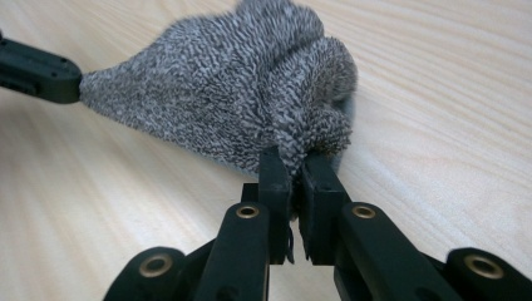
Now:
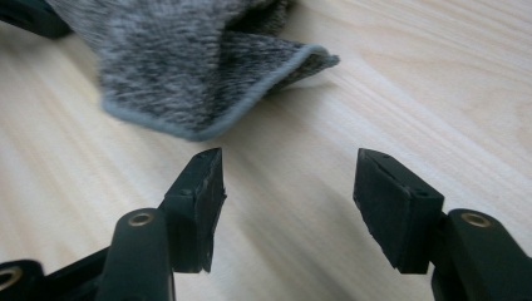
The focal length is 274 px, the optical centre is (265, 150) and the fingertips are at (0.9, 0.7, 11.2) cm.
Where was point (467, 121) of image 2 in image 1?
[468, 221]
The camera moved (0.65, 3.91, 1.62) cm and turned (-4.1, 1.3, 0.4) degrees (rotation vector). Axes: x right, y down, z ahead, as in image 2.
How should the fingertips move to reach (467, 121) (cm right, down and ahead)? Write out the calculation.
Same point in image 1: (468, 221)
Lens distortion: small
With the camera's turn undone = (468, 221) rotated by (4.1, -1.3, -0.4) degrees = (456, 198)
Disparity in y = 198 - 121 = 77 px
Pixels from centre = 198 - 150 = 48 px
Depth = (focal length * move down - pixels from centre * move ahead) / disparity = (274 * 3.91 - 48 * 1.62) / 77 = (1071.34 - 77.76) / 77 = 993.58 / 77 = 12.9 cm
Right of the camera = (x - centre x) * depth / focal length = (467 - 265) * 12.9 / 274 = 9.5 cm
Down from the camera = (y - centre y) * depth / focal length = (121 - 150) * 12.9 / 274 = -1.4 cm
From the fingertips = (right, down, depth) - fingertips = (9.5, -1.4, 12.9) - (0.9, 0.7, 11.2) = (8.6, -2.1, 1.7) cm
Would closing now pinch that exact spot? no
